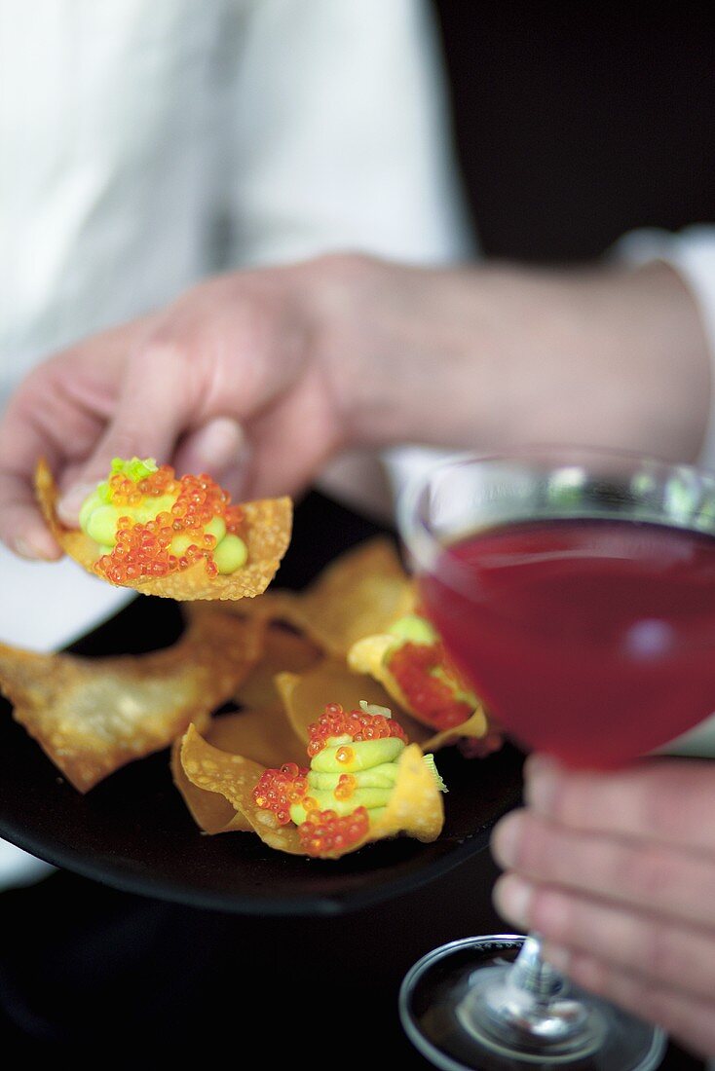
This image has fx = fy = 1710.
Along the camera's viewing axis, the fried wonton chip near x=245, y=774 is 18.6 in out.
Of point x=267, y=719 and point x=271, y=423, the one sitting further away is point x=271, y=423.
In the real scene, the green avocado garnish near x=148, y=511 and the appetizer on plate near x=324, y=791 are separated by 3.8 in, point to point.
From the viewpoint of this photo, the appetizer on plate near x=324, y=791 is 18.2 in away.
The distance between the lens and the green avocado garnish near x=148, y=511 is 19.3 in.
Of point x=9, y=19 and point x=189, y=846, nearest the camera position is point x=189, y=846.
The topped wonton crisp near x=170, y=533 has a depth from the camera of 19.2 in.
